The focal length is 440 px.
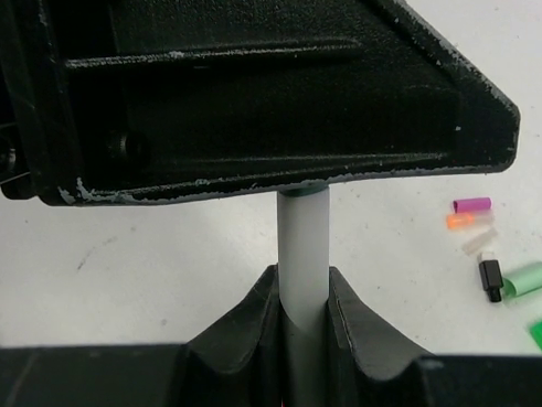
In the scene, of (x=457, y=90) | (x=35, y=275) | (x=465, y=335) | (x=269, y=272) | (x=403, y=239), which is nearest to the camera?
(x=457, y=90)

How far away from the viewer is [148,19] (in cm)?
7.6

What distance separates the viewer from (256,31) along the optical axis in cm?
7.4

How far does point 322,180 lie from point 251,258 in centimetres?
30.7

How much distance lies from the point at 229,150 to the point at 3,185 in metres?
0.041

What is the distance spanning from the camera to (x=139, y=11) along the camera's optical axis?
2.97 inches

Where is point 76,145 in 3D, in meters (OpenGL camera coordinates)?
(-0.031, 0.009, -0.073)

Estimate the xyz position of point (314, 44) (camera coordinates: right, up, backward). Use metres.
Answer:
(0.007, 0.027, -0.074)

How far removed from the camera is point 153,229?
0.405 meters

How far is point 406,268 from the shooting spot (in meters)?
0.360

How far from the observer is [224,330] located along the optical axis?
91mm

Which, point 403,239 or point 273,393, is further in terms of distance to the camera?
point 403,239

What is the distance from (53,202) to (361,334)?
0.062 m

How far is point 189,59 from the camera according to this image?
0.075 meters

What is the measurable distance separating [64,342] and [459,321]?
12.84 inches

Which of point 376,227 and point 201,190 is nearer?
point 201,190

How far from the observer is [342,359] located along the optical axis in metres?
0.074

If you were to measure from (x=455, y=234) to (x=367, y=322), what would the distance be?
0.308 metres

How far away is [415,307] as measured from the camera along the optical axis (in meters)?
0.347

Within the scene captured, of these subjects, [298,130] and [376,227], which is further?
[376,227]

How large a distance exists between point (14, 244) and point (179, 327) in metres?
0.180

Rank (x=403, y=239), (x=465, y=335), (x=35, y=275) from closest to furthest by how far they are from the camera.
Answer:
(x=465, y=335), (x=403, y=239), (x=35, y=275)

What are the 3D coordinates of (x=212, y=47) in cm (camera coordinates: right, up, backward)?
(-1.0, 2.7, -7.6)
